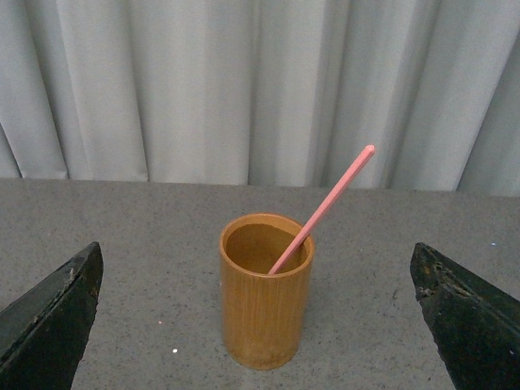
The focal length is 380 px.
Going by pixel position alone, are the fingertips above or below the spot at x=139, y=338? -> Above.
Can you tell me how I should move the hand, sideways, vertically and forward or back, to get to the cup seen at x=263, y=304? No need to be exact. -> 0.03 m right, 0.18 m down, 0.14 m forward.
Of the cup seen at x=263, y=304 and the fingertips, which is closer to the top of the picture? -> The fingertips.
